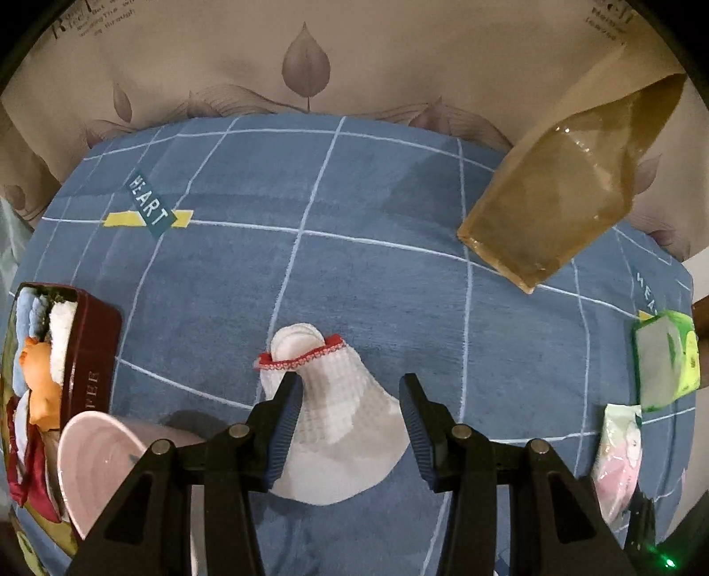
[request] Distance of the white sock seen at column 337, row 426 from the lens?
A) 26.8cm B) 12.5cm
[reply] B
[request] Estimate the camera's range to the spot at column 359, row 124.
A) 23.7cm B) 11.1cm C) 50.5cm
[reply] A
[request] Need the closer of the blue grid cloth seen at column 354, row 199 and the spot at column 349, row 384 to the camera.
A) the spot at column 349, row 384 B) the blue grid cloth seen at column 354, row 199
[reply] A
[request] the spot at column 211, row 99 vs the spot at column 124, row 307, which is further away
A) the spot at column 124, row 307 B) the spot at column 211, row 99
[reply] B
